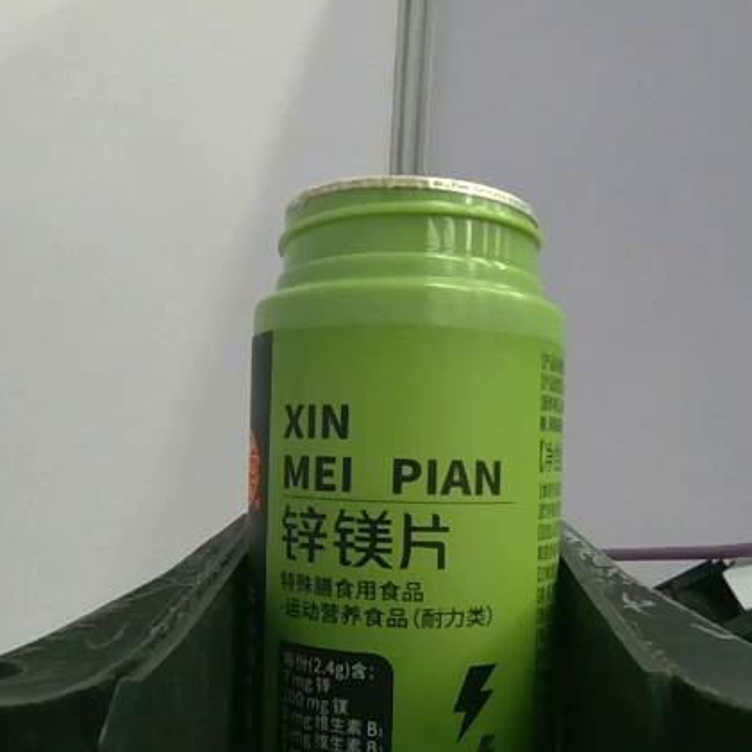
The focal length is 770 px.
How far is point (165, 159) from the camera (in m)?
0.714
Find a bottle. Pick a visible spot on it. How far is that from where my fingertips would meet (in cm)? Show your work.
Where the fingertips would meet: at (401, 533), depth ≈ 14.9 cm
Bottle: at (411, 502), depth ≈ 9.9 cm
Ahead = object depth − fingertip depth = 9.9 − 14.9 = -5.0 cm
Right of the fingertips ≈ 0.2 cm
Down from the fingertips ≈ -1.0 cm
Distance = √(ahead² + right² + down²) = √((-5.0)² + 0.2² + (-1.0)²) = 5.1 cm
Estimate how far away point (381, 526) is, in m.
0.099
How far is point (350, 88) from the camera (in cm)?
87.2
